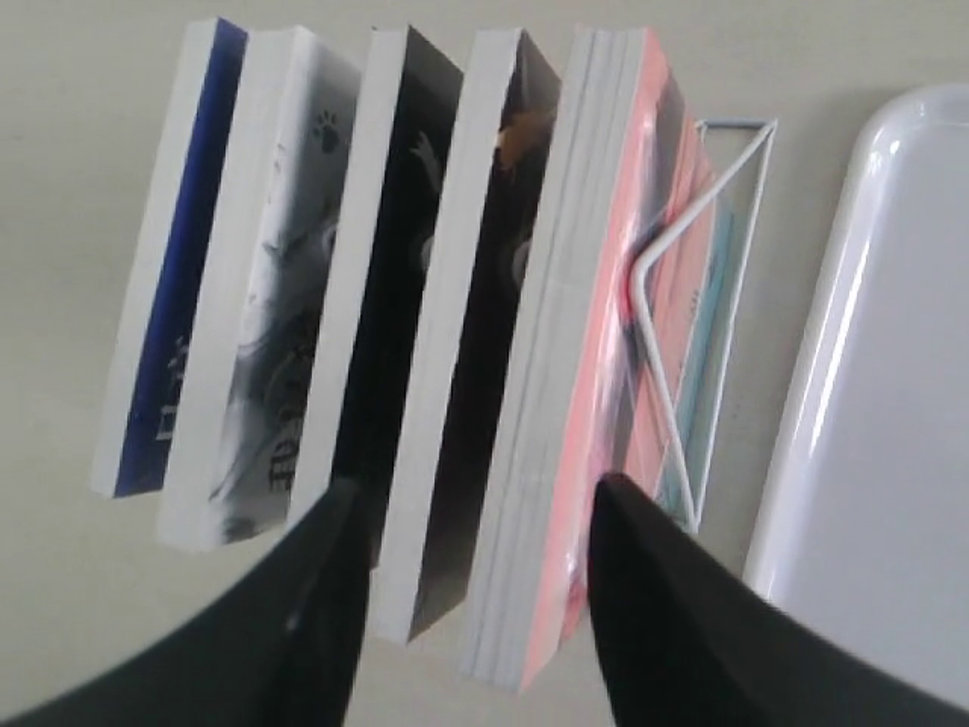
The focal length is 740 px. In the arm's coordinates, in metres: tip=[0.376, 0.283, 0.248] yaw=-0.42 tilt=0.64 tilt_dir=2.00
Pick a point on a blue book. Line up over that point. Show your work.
Blue book: at (165, 287)
Going straight down, the gripper lands at: (579, 493)
Error right in the picture ~ -0.129 m
Error up in the picture ~ 0.049 m
Picture right, in the arm's axes = (cos(yaw), sin(yaw)) = (cos(-0.42), sin(-0.42)) = (0.913, -0.408)
Picture up, in the arm's axes = (-sin(yaw), cos(yaw)) = (0.408, 0.913)
Move = error right * picture right + error up * picture up = -0.129 * (0.913, -0.408) + 0.049 * (0.408, 0.913) = (-0.098, 0.097) m
Goal = tip + move = (0.376, 0.283) + (-0.098, 0.097) = (0.278, 0.380) m
Distance to move = sqrt((-0.098)**2 + 0.097**2) = 0.138 m
Lined up to begin with (within 0.02 m)? 0.138 >= 0.02, so no
